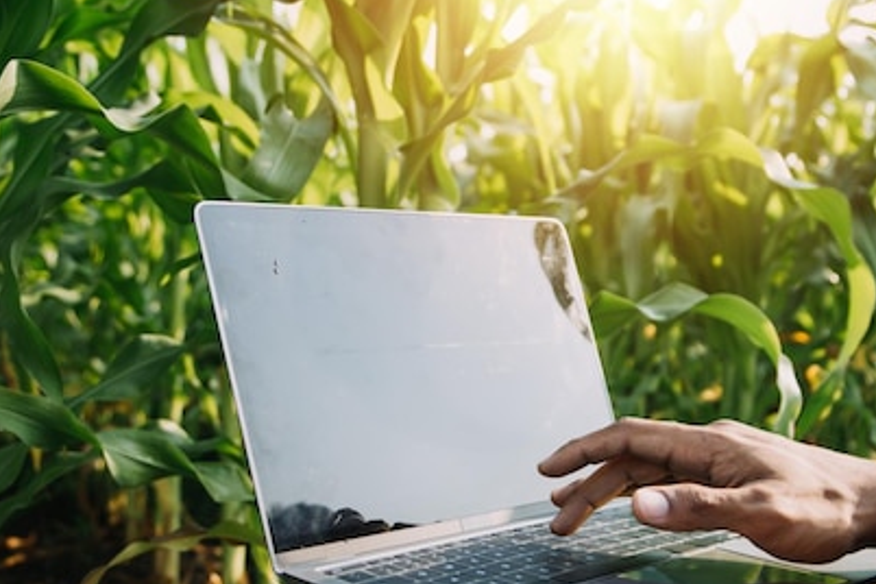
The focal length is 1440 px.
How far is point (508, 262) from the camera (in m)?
0.894
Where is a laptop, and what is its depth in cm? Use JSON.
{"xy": [458, 445], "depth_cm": 82.7}
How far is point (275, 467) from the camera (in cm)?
74.1
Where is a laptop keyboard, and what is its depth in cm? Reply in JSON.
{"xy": [515, 563], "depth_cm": 74.3}
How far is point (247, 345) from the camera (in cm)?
74.6
